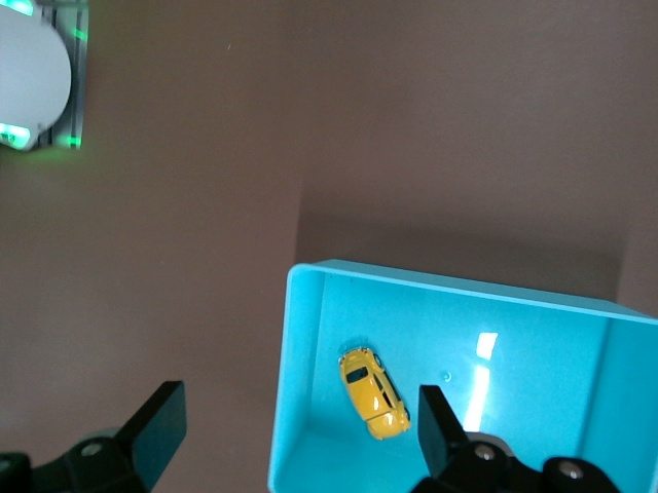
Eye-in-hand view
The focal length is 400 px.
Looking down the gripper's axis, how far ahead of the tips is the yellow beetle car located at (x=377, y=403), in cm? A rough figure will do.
25 cm
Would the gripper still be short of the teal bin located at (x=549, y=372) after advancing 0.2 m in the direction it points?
yes
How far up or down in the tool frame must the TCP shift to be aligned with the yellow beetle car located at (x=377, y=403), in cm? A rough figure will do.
down by 14 cm
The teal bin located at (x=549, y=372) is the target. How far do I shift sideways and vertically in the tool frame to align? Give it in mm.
right by 241 mm, then down by 99 mm
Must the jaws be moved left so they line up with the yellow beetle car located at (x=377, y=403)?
no
